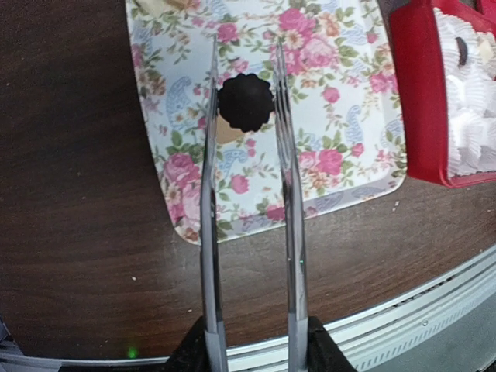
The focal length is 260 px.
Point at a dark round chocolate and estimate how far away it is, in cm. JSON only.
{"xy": [245, 101], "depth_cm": 11.6}
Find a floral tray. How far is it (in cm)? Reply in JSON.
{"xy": [341, 93], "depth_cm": 20.4}
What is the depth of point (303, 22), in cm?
18.5
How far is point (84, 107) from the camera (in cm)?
16.9
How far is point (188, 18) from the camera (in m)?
0.168
